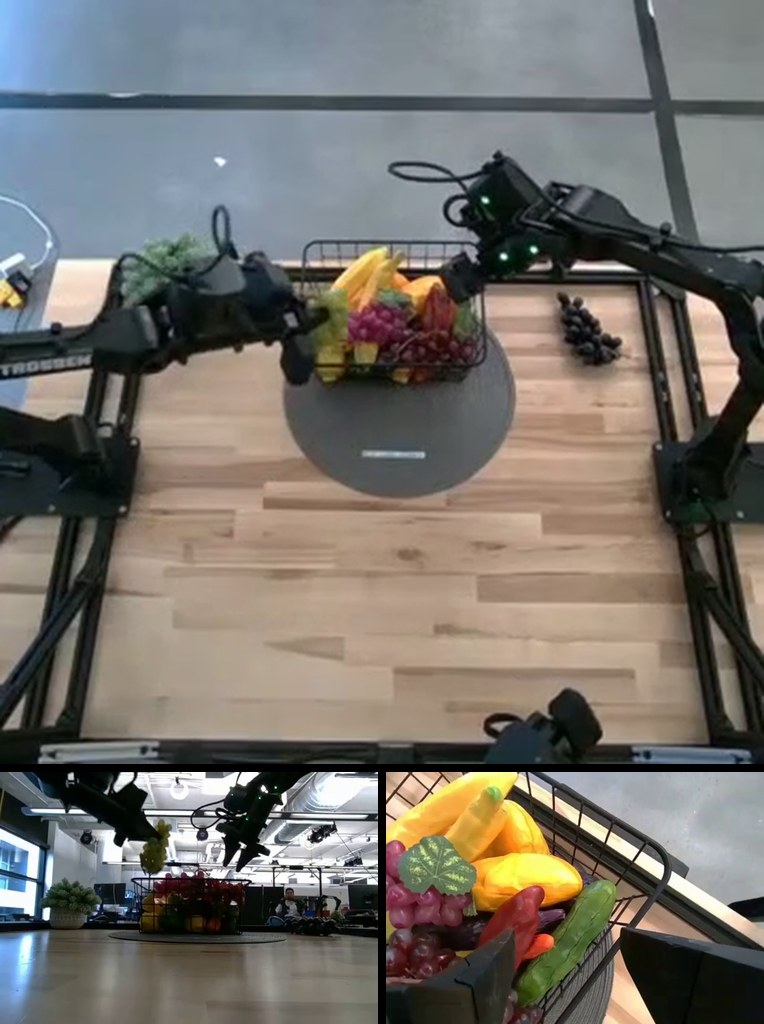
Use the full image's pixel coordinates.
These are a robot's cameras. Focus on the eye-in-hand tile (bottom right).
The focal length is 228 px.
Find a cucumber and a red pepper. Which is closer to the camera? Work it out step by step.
Cucumber: at (569, 936), depth ≈ 19.5 cm
Red pepper: at (512, 914), depth ≈ 17.3 cm
Comparison: 17.3 < 19.5
Closer: red pepper
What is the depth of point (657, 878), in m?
0.267
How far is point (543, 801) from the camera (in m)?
0.301
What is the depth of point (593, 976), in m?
0.152
